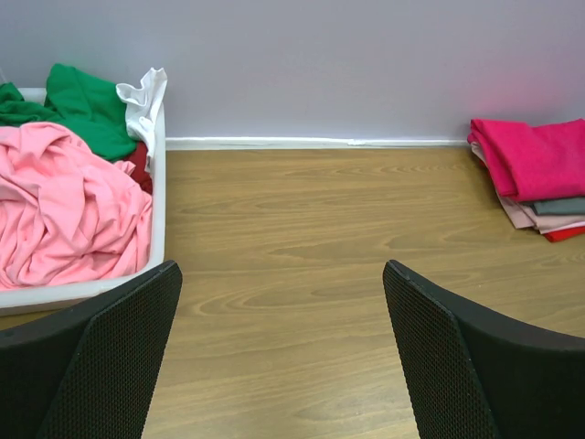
- What is the distance between the surface at (430,254) and the surface at (139,199), measured point to point? Give it in m.
- ~0.440 meters
- What is the distance between the surface at (311,99) and the surface at (291,401), measured point to point? Give it in m.
- ~0.494 meters
- What is the distance between the surface at (215,263) and the surface at (208,235), measured point to point? Give it in m.
- ~0.051 meters
- Work out how far the surface at (215,263) is from the camera's viewpoint. Give it in m.
- ~0.510 meters
- Is the surface at (208,235) nearer to the camera than the surface at (291,401), or the other way round?
- The surface at (291,401)
- Which one is more in the foreground, the surface at (139,199) or the surface at (452,259)?
- The surface at (139,199)
- Guess how far the surface at (311,99) is from the lens. Give it in m.
- ~0.651 meters
